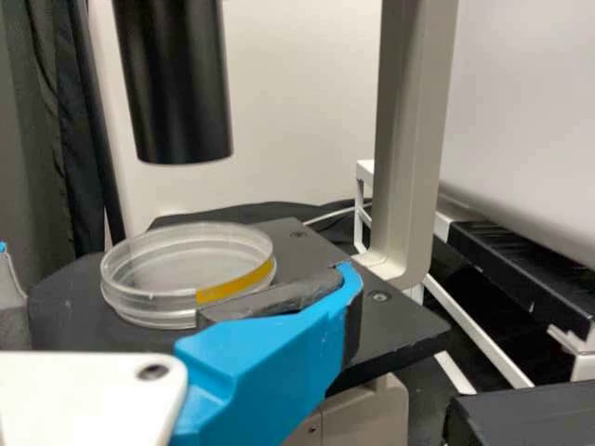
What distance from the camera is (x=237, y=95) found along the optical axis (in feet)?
2.963

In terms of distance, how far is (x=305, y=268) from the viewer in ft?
0.839

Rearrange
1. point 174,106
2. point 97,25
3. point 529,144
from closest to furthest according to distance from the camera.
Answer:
point 174,106 < point 529,144 < point 97,25

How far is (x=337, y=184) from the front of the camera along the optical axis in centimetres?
101.0

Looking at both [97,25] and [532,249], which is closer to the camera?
[532,249]

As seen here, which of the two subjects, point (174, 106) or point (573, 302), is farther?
point (573, 302)

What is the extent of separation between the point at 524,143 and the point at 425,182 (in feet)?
0.353

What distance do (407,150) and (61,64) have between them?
0.773 metres

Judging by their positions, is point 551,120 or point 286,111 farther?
point 286,111

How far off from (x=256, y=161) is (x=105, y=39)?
38.0 cm

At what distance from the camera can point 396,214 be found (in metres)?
0.275

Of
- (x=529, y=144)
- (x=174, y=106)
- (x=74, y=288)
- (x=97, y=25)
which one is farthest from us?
(x=97, y=25)

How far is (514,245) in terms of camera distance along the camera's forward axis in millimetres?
349

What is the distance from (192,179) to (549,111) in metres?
0.781

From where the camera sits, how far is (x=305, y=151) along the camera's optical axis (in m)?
0.970

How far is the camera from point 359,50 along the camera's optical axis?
91.6 centimetres

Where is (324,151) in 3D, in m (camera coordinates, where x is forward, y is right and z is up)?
(0.977, 0.072, 0.158)

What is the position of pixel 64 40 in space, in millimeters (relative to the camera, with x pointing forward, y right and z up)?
(776, -424, 331)

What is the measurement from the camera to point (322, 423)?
224mm

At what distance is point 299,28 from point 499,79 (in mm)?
636

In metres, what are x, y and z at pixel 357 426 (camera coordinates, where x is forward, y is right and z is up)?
(0.238, 0.036, -0.117)

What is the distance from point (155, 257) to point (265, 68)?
0.754m

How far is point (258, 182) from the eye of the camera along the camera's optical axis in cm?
97.7
